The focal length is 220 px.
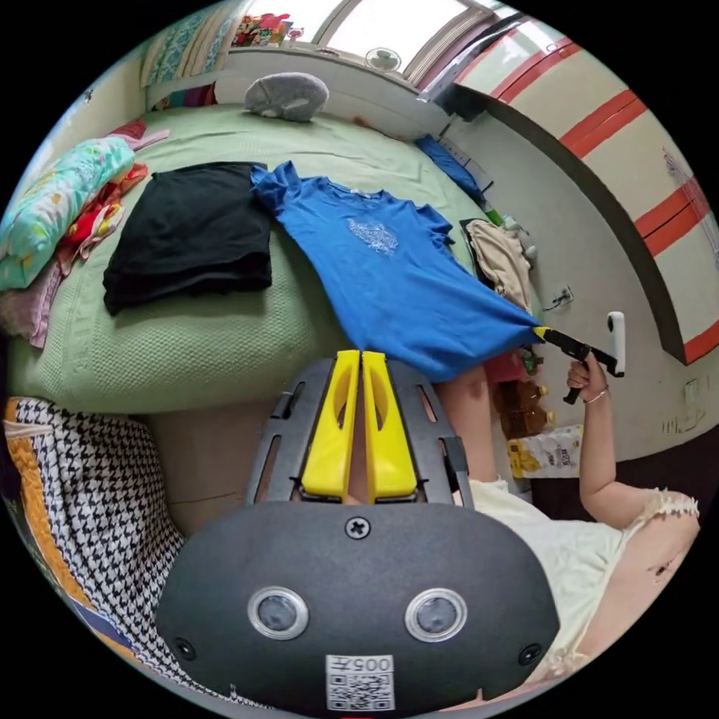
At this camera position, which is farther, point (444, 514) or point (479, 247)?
point (479, 247)

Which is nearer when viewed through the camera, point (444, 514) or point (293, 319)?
point (444, 514)

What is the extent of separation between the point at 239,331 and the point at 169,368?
13.9 centimetres

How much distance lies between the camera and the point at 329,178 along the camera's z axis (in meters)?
0.55

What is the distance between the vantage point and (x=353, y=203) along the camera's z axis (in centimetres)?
52.8

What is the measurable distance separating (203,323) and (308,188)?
43.9 cm

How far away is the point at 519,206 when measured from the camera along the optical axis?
1021 mm

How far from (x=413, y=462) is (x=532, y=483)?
2188 mm

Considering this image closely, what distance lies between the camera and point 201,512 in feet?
1.78

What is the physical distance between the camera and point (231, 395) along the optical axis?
0.35 m

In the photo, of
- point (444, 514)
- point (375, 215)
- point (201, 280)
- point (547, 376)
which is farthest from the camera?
point (547, 376)

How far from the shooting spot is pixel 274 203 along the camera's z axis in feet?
1.22

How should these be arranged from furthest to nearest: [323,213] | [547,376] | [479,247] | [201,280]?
[547,376], [479,247], [323,213], [201,280]

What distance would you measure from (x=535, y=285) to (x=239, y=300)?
1.60m

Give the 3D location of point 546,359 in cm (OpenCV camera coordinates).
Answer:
(124.5, -1.2, 110.8)

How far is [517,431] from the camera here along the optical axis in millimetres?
1246

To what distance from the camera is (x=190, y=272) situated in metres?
0.28

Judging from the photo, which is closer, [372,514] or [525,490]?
[372,514]

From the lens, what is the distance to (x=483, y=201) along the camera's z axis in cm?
120.8

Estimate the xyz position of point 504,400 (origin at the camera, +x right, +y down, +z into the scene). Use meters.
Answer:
(1.035, 0.285, 1.313)

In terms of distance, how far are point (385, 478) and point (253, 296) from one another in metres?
0.39

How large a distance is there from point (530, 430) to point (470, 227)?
134.1cm

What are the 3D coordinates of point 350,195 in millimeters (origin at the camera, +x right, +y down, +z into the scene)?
(-27, -480, 528)
